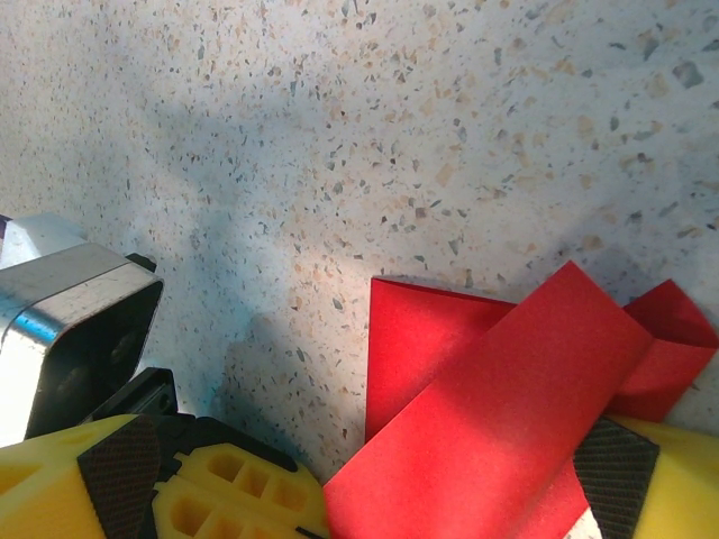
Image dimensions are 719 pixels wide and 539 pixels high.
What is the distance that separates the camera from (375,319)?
0.125 meters

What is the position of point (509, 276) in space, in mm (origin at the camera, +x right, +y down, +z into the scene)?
(34, 1, 100)

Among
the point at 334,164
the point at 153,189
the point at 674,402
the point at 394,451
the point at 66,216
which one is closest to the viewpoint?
the point at 674,402

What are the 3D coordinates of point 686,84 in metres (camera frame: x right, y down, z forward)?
(0.056, -0.033, 0.075)

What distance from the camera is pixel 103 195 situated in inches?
9.38

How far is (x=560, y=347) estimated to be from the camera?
84 millimetres

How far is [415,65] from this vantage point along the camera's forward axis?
4.26 inches

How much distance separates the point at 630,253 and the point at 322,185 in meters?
0.084

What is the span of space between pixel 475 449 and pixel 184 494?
8.6 cm

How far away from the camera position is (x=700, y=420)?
0.081m

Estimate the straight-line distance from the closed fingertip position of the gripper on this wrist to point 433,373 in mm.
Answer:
28

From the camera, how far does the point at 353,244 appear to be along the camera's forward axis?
0.129m

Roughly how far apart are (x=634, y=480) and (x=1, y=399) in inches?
5.07

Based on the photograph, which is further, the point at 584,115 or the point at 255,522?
the point at 255,522

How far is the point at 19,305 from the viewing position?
3.57 inches

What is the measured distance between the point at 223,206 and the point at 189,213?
25 millimetres

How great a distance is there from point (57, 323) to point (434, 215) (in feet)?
0.288

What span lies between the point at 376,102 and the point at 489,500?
0.326ft

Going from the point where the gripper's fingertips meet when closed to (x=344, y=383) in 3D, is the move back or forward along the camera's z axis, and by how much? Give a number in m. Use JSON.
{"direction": "forward", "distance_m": 0.046}

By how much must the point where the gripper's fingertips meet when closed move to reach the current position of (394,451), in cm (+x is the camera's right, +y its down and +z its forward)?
(0.7, 0.9, 1.5)

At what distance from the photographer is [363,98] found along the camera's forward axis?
4.70 inches

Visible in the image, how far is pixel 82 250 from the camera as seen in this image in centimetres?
11.4

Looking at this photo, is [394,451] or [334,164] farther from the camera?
[334,164]

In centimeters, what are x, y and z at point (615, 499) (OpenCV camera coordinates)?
(4.7, 4.2, 8.0)

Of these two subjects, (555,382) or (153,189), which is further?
(153,189)

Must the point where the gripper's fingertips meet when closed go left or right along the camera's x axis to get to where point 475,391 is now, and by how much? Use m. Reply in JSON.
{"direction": "right", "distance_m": 0.023}

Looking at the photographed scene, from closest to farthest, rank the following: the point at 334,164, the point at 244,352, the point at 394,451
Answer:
1. the point at 394,451
2. the point at 334,164
3. the point at 244,352
